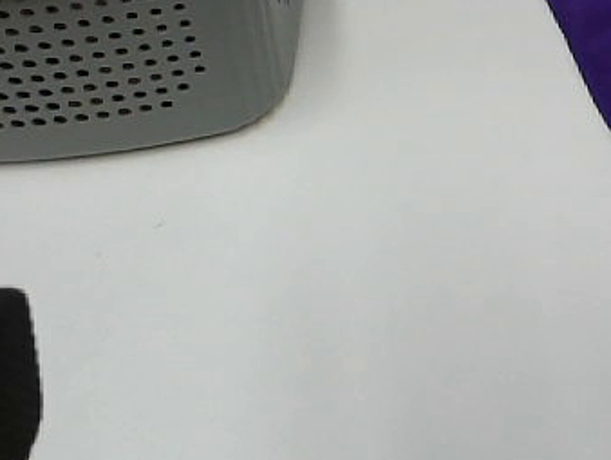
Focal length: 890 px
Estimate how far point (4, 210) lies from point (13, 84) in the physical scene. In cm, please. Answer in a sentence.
The distance of point (13, 84) from point (4, 210) is about 7.5 centimetres.

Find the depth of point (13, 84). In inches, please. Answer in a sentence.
The distance from the camera to point (13, 84) is 16.0 inches.

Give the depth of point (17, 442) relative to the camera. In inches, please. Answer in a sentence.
Along the camera's viewing axis, point (17, 442) is 4.8 inches out.

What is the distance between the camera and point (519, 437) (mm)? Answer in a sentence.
From where the picture was taken, point (519, 437) is about 353 millimetres away.

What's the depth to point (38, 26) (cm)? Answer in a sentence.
In camera coordinates, point (38, 26) has a depth of 37.4 centimetres.

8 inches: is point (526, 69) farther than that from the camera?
Yes

